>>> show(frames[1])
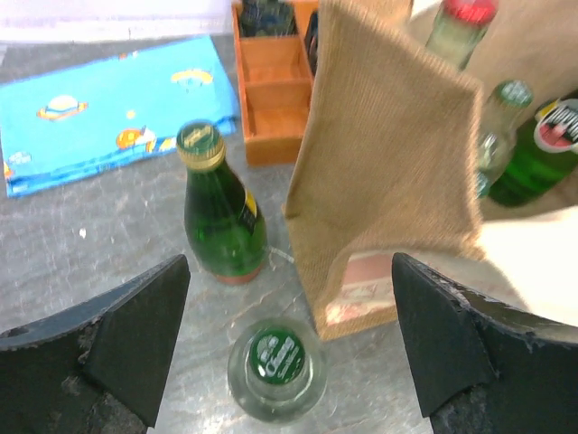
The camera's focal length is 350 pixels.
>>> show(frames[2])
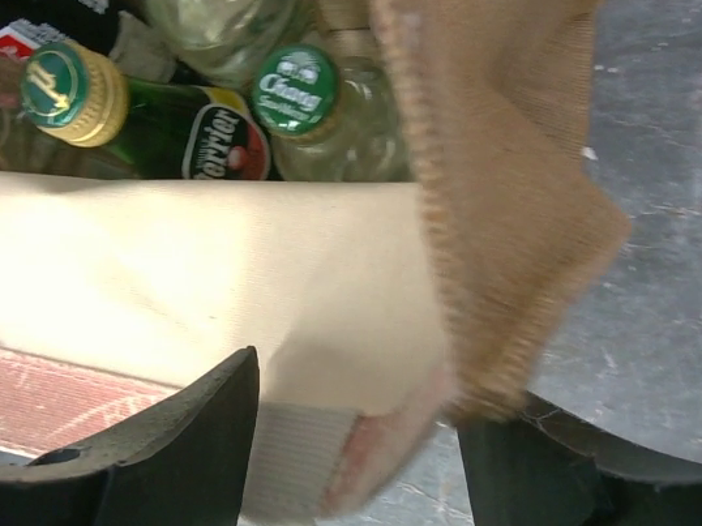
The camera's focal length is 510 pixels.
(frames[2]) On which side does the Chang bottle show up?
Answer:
Left
